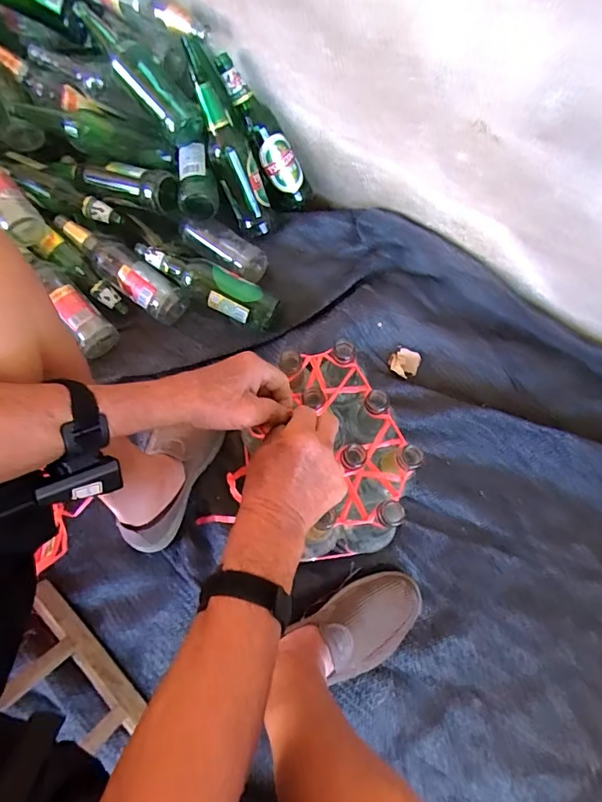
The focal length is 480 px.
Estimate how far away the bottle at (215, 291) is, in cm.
85.1
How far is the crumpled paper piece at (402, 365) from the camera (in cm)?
82.6
